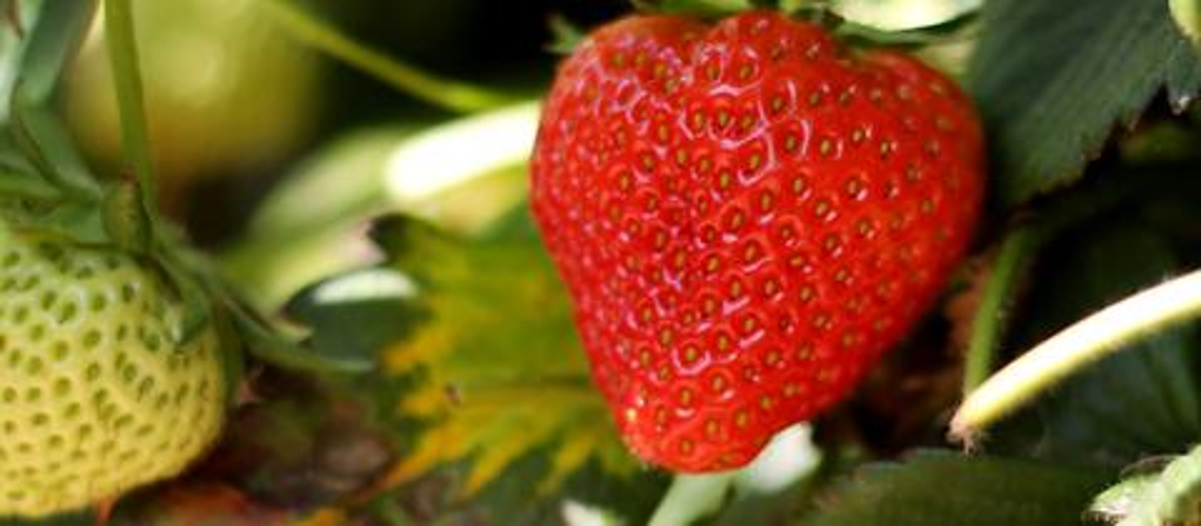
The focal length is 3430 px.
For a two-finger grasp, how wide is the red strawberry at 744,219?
~3.6 cm
